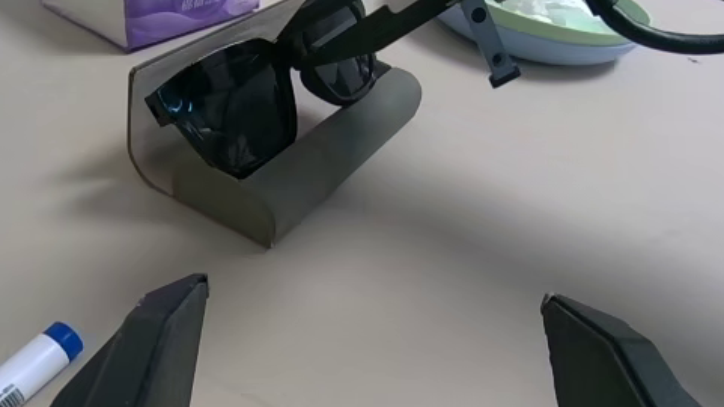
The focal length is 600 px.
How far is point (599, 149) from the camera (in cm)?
38.3
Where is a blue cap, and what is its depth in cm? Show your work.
Pixel: (62, 333)
Endpoints: (51, 324), (78, 353)
Size in the image = √((78 − 51)² + (353 − 324)²) = 40 px
True size ≈ 1.4 cm
Distance from the camera = focal length × true size / size in the image = 600 × 1.4 / 40 = 21.0 cm
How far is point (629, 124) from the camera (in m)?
0.415
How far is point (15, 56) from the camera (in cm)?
35.2
